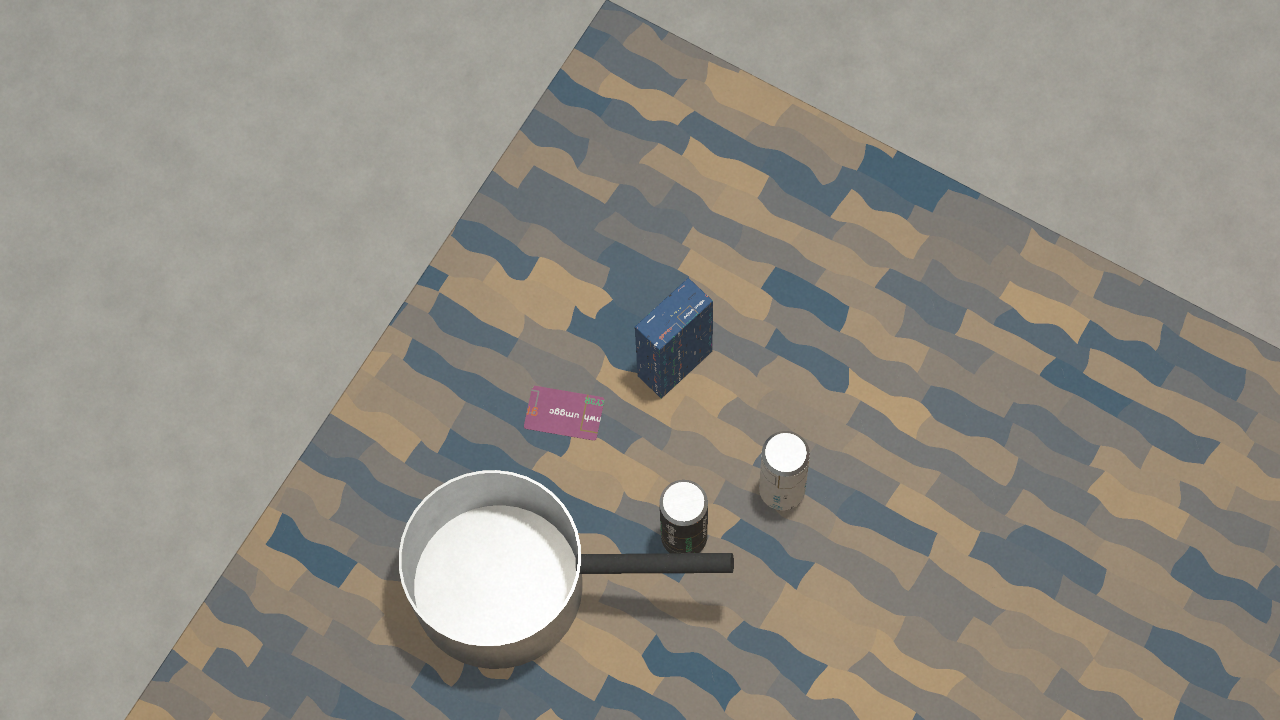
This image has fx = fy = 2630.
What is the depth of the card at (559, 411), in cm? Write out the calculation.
True span ~ 8.4 cm
Edge pixels: (528, 406), (599, 419)
Apparent span = sqrt((599 - 528)**2 + (419 - 406)**2) = 72 px
Distance = focal length * true span / apparent span = 2630 * 8.4 / 72 = 306.8 cm
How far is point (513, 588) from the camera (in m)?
2.978
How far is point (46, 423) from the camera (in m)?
3.870
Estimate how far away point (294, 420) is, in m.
3.863
